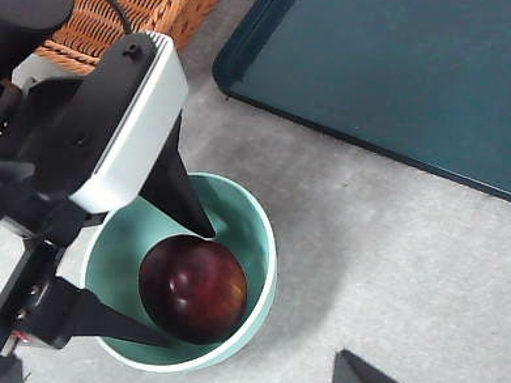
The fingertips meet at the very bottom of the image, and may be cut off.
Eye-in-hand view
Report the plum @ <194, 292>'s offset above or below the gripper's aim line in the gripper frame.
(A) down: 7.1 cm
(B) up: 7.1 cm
A
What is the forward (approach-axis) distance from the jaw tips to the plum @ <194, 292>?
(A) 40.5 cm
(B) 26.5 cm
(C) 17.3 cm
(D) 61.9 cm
C
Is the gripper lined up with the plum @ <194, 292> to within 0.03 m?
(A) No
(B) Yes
A
